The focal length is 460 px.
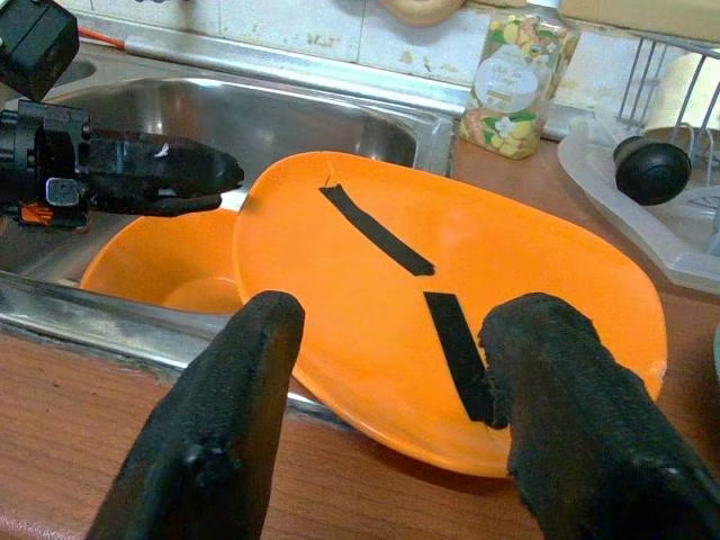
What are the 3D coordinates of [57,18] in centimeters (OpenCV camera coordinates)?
(-14.6, -12.0, 21.8)

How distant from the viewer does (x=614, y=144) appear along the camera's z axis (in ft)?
1.448

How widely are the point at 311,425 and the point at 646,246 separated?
0.862 ft

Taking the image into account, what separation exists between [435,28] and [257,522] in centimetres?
57.1

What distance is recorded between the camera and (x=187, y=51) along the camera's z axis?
0.579 metres

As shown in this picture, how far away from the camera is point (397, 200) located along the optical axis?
12.10 inches

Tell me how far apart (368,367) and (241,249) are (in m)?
0.088

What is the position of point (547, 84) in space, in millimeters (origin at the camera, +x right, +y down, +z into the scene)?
(174, -169, 417)

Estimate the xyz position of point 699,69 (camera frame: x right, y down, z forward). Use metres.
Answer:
(0.294, -0.172, 0.391)

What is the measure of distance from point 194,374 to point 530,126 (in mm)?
440

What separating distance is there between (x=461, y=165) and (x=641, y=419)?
386mm

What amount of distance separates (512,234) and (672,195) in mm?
138

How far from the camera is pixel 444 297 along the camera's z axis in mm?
237

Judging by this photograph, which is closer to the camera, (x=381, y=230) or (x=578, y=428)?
(x=578, y=428)

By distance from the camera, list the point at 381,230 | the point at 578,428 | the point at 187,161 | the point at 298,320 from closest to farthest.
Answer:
the point at 578,428 < the point at 298,320 < the point at 187,161 < the point at 381,230

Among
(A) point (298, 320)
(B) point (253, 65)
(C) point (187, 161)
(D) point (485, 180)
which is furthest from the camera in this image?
(B) point (253, 65)

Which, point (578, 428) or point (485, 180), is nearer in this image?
point (578, 428)

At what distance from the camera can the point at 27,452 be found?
0.153 meters

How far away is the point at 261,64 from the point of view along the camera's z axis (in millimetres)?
567

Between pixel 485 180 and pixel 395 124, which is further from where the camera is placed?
pixel 395 124

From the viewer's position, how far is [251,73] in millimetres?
566

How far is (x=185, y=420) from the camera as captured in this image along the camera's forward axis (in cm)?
6.2

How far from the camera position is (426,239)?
11.02 inches
